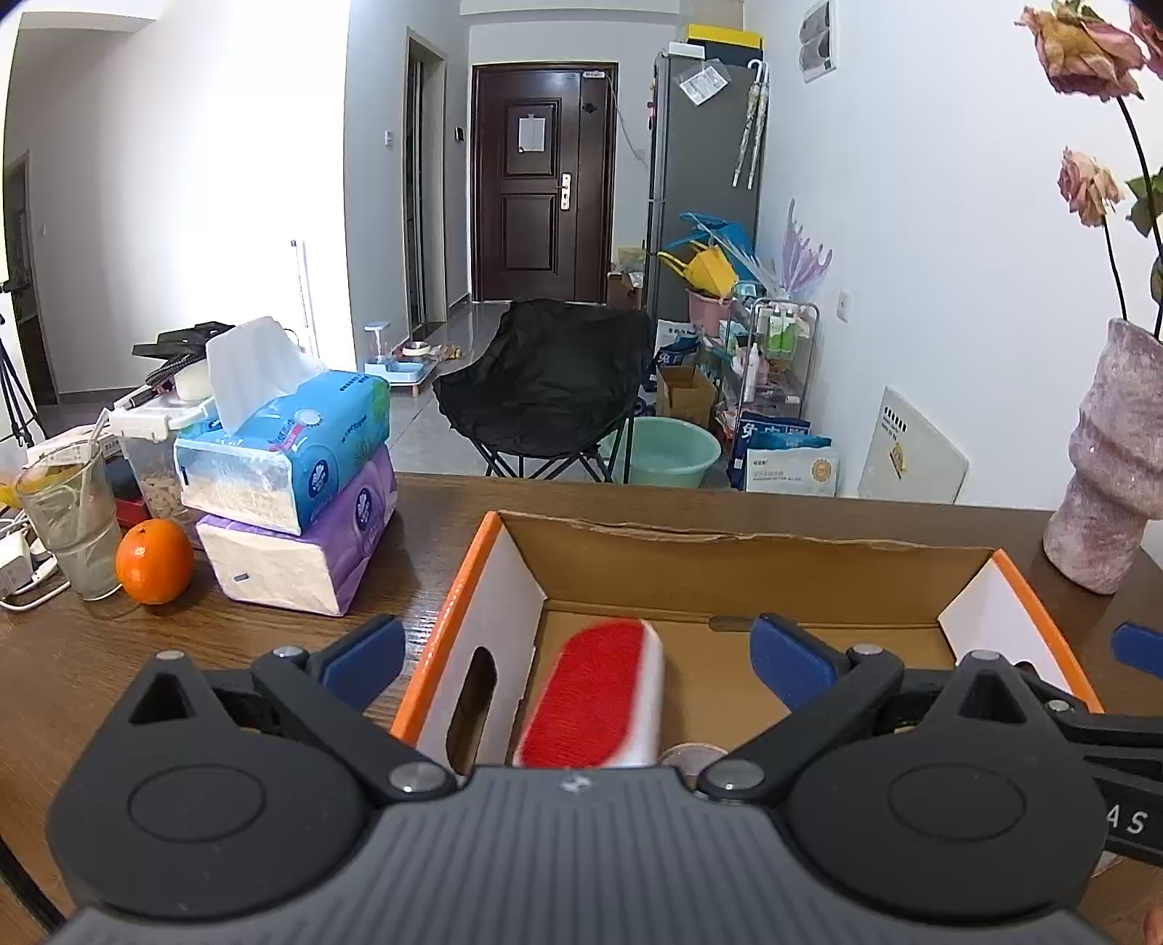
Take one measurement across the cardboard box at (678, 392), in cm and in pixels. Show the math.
Real size ≈ 22.8 cm
Edges: (658, 387), (713, 401)
Size in pixels = √((713 - 658)² + (401 - 387)²) = 57 px
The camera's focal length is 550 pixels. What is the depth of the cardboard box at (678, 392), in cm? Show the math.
Distance from the camera = focal length · real size / size in pixels = 550 · 22.8 / 57 = 220.0 cm
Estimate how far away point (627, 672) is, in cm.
24.2
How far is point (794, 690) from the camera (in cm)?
11.0
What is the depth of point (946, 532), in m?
0.424
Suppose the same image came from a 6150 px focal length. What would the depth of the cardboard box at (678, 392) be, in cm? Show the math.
Distance from the camera = focal length · real size / size in pixels = 6150 · 22.8 / 57 = 2460.0 cm
